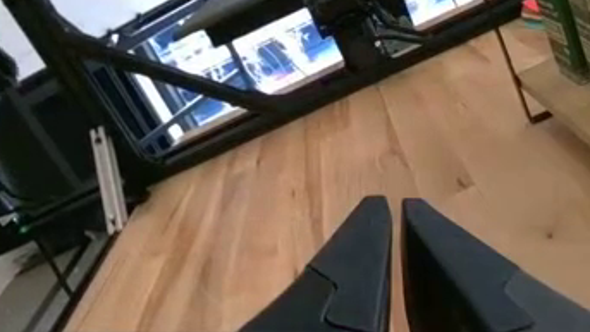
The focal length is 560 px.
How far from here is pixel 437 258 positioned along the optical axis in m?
0.077

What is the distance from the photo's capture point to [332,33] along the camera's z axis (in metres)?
0.740

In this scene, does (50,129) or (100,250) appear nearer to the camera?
(100,250)

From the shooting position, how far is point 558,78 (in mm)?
404

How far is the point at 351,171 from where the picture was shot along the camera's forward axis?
548 millimetres

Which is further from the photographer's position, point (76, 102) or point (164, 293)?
point (76, 102)

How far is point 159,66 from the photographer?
2.517ft

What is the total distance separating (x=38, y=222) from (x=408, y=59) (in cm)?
60.7

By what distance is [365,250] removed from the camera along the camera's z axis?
81mm

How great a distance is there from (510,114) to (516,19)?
261 millimetres

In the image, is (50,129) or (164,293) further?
(50,129)

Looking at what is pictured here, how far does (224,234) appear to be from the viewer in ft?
1.846

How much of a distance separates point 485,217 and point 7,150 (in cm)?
282.8

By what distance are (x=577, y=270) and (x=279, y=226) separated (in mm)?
278

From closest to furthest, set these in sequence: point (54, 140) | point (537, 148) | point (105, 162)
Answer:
point (537, 148)
point (105, 162)
point (54, 140)

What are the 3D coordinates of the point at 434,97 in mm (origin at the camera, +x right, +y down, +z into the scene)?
(155, -76, 601)

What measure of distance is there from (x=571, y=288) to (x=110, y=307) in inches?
16.46

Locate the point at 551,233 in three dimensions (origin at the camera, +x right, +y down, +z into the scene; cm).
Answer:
(16.0, 4.2, 33.8)

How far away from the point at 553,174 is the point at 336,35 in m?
0.421

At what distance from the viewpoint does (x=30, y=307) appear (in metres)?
2.842

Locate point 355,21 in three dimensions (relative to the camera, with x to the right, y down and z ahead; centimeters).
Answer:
(8.2, -19.3, 72.8)

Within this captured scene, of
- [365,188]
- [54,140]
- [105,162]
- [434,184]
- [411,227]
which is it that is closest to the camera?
[411,227]

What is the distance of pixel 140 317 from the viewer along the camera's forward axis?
1.660ft
